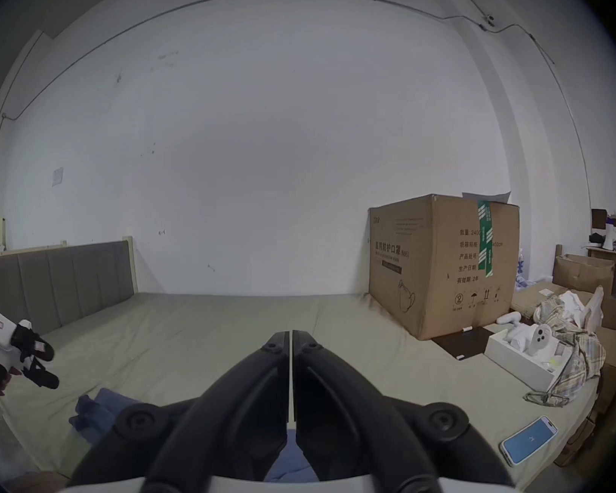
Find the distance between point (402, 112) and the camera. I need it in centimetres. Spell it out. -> one hundred nineteen centimetres
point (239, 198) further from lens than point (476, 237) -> yes
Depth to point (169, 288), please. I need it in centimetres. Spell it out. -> one hundred sixteen centimetres
